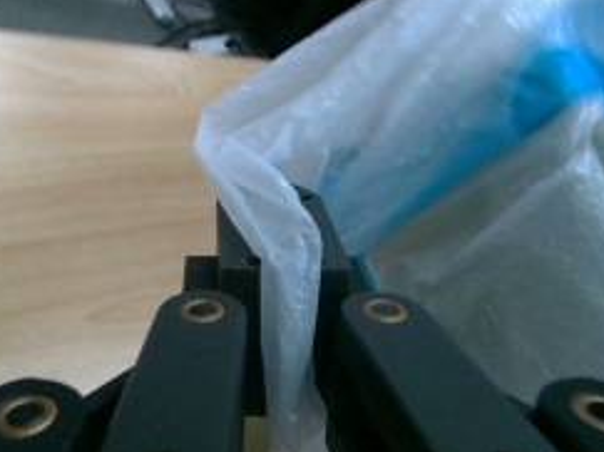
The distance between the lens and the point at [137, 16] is 168.9cm.
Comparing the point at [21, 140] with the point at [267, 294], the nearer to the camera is the point at [267, 294].
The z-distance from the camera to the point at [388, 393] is 6.2cm.
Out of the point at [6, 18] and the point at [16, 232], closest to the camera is the point at [16, 232].
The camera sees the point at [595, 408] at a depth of 6.5cm.
